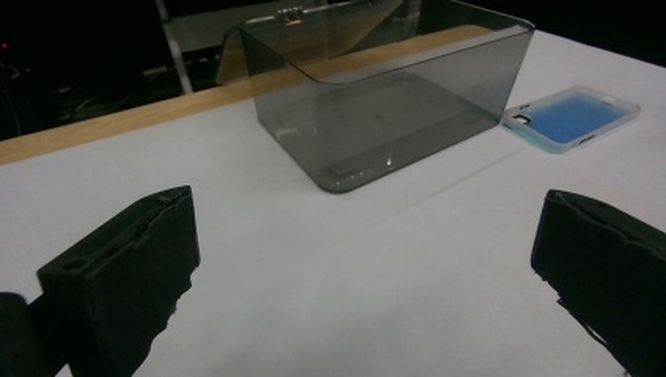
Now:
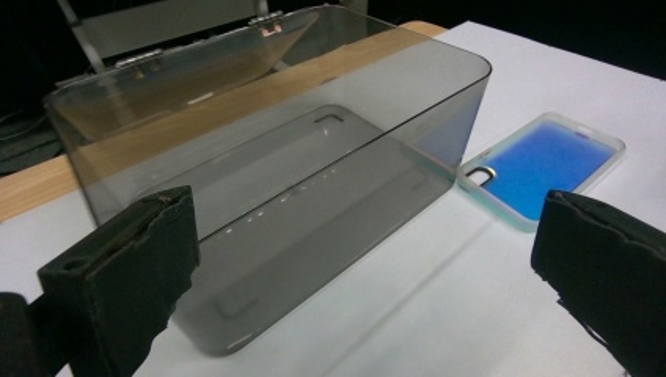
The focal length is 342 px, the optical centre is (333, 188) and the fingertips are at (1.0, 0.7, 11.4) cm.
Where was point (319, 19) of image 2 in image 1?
[401, 5]
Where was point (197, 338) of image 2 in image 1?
[319, 183]
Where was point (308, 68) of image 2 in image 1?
[380, 52]
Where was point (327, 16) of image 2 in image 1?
[407, 4]
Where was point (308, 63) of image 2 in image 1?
[380, 48]
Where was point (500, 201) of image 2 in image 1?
[537, 132]
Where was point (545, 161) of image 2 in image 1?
[573, 116]
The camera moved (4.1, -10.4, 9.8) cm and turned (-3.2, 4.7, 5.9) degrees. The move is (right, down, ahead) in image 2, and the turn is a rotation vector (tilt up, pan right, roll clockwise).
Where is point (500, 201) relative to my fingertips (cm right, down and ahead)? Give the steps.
Match in image 1: (537, 132)
Lens distortion: small
Corrected for the turn = (537, 132) rotated by (3.2, -4.7, -5.9) degrees = (495, 96)
Parallax in y = 96 - 201 = -105 px
Pixels from centre = 96 - 188 = -92 px
Depth = (focal length * move down - pixels from centre * move ahead) / parallax = (342 * (-10.4) - (-92) * 9.8) / (-105) = (-3556.8 - (-901.6)) / (-105) = -2655.2 / (-105) = 25.3 cm
Right of the camera ≈ 12.5 cm
Down from the camera ≈ 1.0 cm
Offset = (right, down, depth) - fingertips = (12.5, 1.0, 25.3) - (1.0, 0.7, 11.4) = (11.5, 0.3, 13.9) cm
If I closed now, would that point be between the fingertips? no
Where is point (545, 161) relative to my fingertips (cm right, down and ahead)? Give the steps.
Match in image 1: (573, 116)
Lens distortion: small
Corrected for the turn = (573, 116) rotated by (3.2, -4.7, -5.9) degrees = (527, 78)
Parallax in y = 78 - 161 = -83 px
Pixels from centre = 78 - 188 = -110 px
Depth = (focal length * move down - pixels from centre * move ahead) / parallax = (342 * (-10.4) - (-110) * 9.8) / (-83) = (-3556.8 - (-1078)) / (-83) = -2478.8 / (-83) = 29.9 cm
Right of the camera ≈ 18.8 cm
Down from the camera ≈ -2.5 cm
Offset = (right, down, depth) - fingertips = (18.8, -2.5, 29.9) - (1.0, 0.7, 11.4) = (17.8, -3.2, 18.5) cm
If I closed now, would that point be between the fingertips? no
